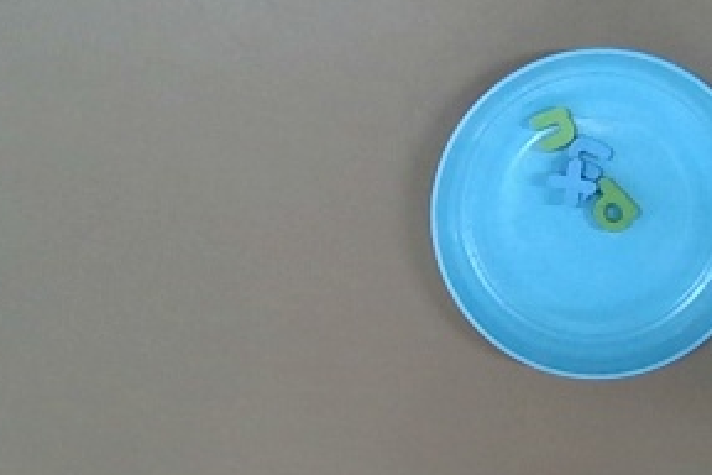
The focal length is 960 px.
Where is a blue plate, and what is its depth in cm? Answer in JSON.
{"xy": [686, 308], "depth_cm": 59.2}
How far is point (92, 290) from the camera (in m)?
0.61
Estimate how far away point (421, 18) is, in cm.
57.8
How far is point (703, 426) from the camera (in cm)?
62.0
